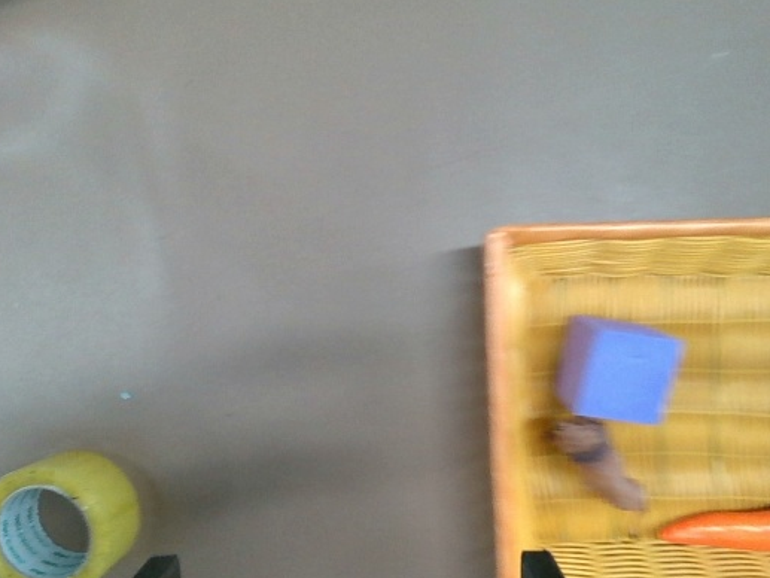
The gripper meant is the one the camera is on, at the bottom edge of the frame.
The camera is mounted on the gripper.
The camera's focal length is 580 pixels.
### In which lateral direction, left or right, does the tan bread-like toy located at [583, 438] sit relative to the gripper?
right

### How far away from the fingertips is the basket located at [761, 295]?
0.414 m

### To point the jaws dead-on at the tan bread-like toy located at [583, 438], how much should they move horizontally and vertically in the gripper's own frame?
0.142 m right, 0.026 m down

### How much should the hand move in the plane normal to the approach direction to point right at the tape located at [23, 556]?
0.290 m left, 0.144 m down

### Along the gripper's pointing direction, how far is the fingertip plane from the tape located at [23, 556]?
0.294 m

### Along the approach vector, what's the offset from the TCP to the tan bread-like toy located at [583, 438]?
0.223 m

